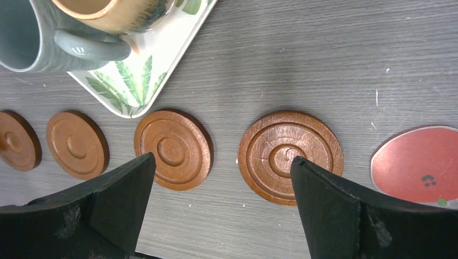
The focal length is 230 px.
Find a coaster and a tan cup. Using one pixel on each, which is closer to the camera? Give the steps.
Coaster: pixel (288, 134), depth ≈ 24.0 cm
Tan cup: pixel (116, 16), depth ≈ 17.3 cm
Depths: 17.3 < 24.0
Closer: tan cup
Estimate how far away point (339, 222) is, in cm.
8.6
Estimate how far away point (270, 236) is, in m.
0.300
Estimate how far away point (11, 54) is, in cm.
22.8
